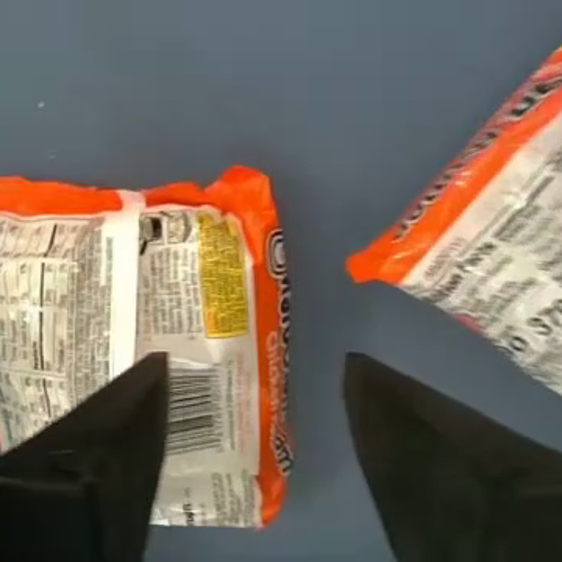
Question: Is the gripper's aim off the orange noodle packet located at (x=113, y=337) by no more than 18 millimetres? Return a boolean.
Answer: false

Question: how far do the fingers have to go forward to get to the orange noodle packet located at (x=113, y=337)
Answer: approx. 45 millimetres

